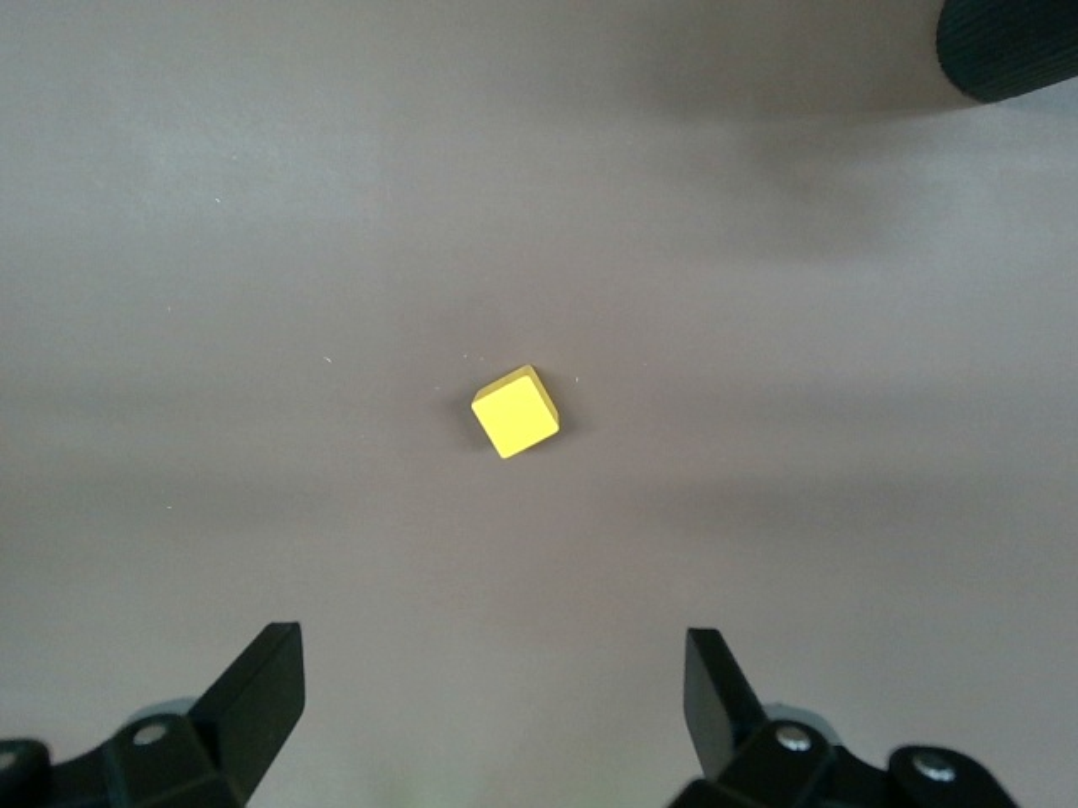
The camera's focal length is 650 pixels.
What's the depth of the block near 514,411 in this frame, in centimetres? 48.0 cm
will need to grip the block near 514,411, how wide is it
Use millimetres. 54 mm
